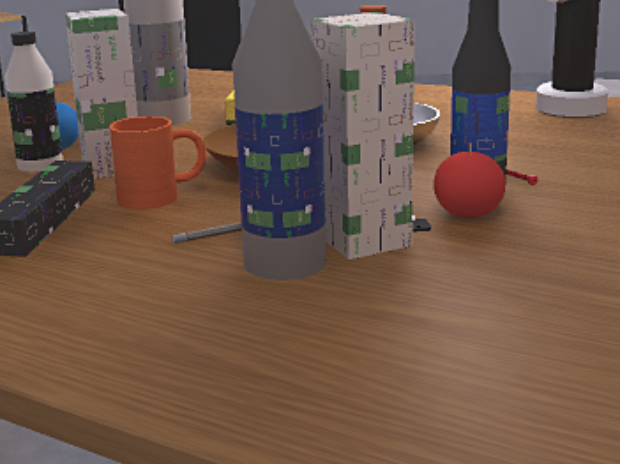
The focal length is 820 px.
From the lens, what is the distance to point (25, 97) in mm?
993

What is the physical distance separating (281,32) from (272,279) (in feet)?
0.707

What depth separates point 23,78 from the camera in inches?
38.76

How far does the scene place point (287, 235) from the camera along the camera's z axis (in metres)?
0.709

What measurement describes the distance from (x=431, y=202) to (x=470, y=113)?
103 millimetres

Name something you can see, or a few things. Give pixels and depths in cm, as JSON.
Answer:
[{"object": "bottle", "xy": [32, 106], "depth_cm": 99.9}, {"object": "box", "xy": [101, 80], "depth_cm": 95.5}]

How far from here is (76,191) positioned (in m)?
0.897

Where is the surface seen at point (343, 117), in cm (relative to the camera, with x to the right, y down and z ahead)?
(2.9, -10.0, 71.4)

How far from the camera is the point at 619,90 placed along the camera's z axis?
2711mm

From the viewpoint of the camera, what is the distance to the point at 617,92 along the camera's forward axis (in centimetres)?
270.9

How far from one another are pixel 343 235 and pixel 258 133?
0.459 feet

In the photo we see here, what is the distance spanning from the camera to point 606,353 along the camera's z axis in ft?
1.989

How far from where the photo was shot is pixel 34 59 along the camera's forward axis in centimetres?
99.2

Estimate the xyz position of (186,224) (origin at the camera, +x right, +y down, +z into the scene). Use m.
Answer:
(-0.128, -0.007, 0.849)
